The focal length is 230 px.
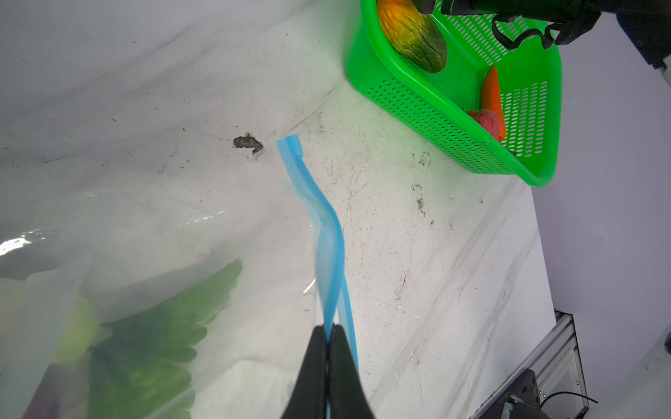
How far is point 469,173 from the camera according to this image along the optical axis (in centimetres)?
42.0

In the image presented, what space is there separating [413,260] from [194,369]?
0.927 feet

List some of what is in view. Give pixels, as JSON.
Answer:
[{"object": "zipper", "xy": [329, 232]}]

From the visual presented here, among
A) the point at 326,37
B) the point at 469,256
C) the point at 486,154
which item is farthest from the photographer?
the point at 469,256

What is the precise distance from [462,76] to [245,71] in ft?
1.26

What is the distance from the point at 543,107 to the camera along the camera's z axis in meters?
0.39

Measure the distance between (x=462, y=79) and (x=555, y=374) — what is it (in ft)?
1.98

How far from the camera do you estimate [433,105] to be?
25.5 centimetres

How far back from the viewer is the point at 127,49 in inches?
8.05

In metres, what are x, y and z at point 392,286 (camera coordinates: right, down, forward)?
(0.084, 0.102, 0.320)

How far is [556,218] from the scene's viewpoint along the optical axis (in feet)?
1.79

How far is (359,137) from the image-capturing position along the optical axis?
12.34 inches

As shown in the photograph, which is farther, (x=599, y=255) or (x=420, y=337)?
(x=599, y=255)

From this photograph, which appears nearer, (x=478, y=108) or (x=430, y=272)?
(x=430, y=272)

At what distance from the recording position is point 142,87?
0.682ft

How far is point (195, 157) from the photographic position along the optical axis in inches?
8.77

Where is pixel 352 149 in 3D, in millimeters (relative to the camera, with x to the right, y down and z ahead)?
(29, -68, 307)

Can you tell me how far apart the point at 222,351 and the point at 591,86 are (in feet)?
2.45
